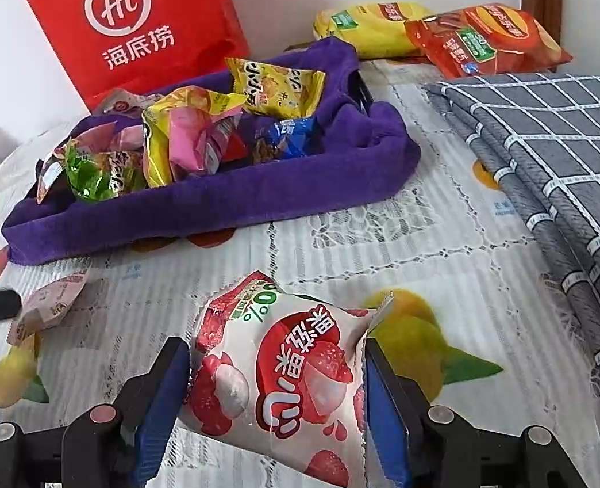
The distance separating the surface at (x=498, y=179) and the surface at (x=363, y=209) is roughly 4 inches.
Of the surface at (x=498, y=179) and the surface at (x=65, y=441), the lower depth value goes to the surface at (x=65, y=441).
The surface at (x=9, y=369) and the surface at (x=76, y=401) are 3 inches apart.
Of the surface at (x=502, y=135) and the surface at (x=499, y=82), the one farther from the camera is the surface at (x=499, y=82).
The distance between the lens and the surface at (x=9, y=369) is 7 inches.
The 3D distance between the surface at (x=502, y=135) and the surface at (x=65, y=441) comes to 10 inches.
Relative to the camera, the surface at (x=76, y=401) sits at a depth of 6 inches.
